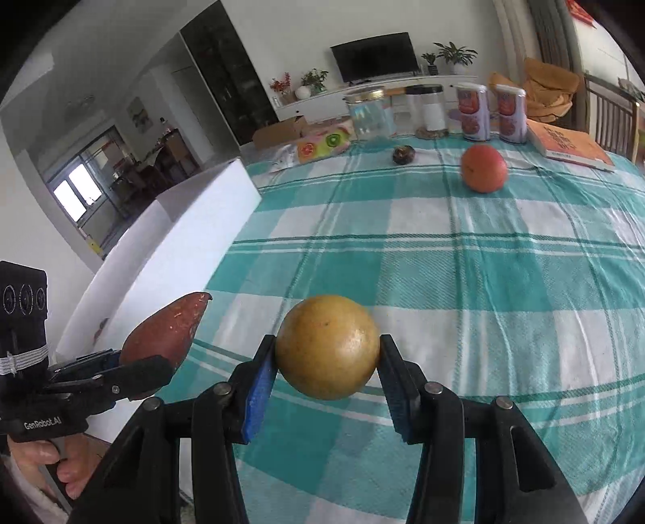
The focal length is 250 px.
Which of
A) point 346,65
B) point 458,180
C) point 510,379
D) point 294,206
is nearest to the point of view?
point 510,379

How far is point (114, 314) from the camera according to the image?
203 millimetres

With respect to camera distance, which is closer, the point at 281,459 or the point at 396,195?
the point at 281,459

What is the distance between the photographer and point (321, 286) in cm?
26.7

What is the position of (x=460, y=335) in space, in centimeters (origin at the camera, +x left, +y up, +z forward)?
(-11.1, -4.8, 18.0)

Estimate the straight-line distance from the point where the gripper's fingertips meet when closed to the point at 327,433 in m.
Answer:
0.09

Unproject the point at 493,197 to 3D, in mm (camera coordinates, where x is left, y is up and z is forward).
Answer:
(-225, 108, 266)

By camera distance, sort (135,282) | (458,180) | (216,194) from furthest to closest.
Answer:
(216,194), (458,180), (135,282)

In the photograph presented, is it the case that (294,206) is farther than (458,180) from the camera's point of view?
Yes

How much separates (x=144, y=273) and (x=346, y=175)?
0.36 metres

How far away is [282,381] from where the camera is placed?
0.684ft

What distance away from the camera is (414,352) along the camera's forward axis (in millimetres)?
186

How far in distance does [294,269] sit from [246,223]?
18.0 centimetres

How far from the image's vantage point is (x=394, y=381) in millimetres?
83

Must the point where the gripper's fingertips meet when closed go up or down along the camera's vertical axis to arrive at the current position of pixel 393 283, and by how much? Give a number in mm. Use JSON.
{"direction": "up", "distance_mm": 31}

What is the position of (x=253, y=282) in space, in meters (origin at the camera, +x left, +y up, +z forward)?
(0.093, -0.006, 0.309)

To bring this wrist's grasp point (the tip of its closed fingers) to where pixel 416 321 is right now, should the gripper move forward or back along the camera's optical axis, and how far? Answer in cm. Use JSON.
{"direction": "forward", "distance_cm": 7.5}

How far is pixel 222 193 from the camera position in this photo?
0.36m

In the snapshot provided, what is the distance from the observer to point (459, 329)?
0.18 metres

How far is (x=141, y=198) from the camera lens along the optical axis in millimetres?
3627

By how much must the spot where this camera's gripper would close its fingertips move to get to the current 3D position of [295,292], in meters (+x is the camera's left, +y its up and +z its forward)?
(0.035, 0.020, 0.144)

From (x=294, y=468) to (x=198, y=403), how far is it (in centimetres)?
13.9

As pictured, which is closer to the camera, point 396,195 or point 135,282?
point 135,282

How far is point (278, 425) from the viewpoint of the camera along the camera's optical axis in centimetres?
18.1

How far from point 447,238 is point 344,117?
2710 millimetres

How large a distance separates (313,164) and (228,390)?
0.51 metres

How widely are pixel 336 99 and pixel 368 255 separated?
109.86 inches
